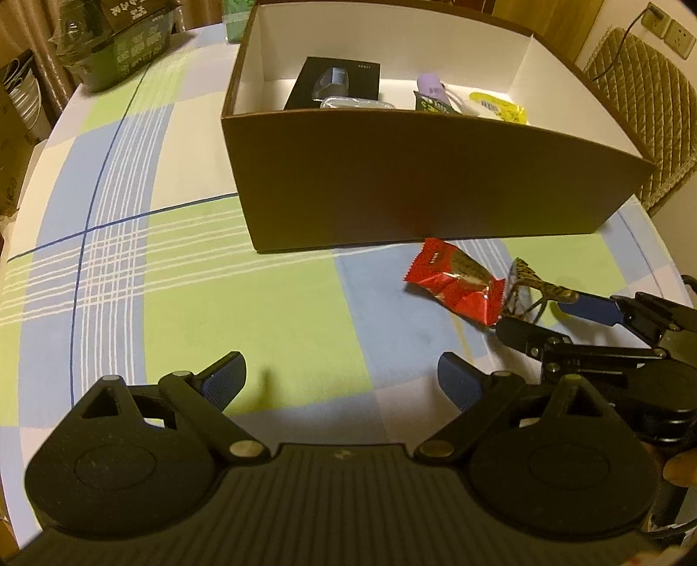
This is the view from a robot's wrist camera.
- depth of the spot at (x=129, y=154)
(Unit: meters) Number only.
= 0.269
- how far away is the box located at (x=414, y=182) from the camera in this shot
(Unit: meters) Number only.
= 0.181
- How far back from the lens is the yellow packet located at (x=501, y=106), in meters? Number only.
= 0.327
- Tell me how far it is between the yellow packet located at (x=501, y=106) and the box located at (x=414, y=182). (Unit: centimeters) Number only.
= 26.4
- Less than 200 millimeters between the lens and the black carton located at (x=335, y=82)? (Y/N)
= N
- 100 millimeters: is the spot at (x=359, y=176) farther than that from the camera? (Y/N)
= Y
